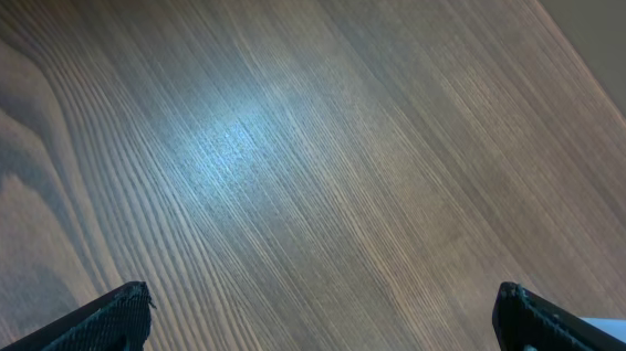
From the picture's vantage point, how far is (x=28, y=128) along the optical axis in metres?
0.323

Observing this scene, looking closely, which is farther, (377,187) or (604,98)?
(604,98)

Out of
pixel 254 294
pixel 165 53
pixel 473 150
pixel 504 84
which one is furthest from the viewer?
pixel 504 84

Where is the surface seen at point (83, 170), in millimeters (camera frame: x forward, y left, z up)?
(322, 203, 4)

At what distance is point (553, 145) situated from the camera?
40.5 cm

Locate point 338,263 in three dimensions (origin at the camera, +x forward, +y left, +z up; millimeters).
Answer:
(336, -25, -82)

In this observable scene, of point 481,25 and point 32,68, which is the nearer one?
point 32,68

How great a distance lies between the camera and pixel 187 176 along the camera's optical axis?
13.14 inches

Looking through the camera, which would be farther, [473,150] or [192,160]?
[473,150]

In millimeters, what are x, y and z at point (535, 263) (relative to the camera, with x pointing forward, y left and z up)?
(367, -234, -92)

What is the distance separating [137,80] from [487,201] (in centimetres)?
37.4

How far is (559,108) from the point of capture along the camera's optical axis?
41.9 centimetres

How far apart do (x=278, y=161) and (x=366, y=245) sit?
0.118 meters

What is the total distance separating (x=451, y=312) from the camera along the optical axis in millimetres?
341

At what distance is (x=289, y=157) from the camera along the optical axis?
35.3 cm

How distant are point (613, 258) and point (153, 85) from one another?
51.9 cm

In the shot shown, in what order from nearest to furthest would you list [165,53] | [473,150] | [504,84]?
[165,53] < [473,150] < [504,84]

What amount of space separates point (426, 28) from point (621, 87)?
0.263 meters

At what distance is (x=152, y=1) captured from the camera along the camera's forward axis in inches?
14.58

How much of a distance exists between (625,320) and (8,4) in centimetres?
69.7

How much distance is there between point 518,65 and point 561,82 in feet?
0.199

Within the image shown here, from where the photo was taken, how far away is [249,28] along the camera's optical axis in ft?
1.247

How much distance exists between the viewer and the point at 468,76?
409 mm
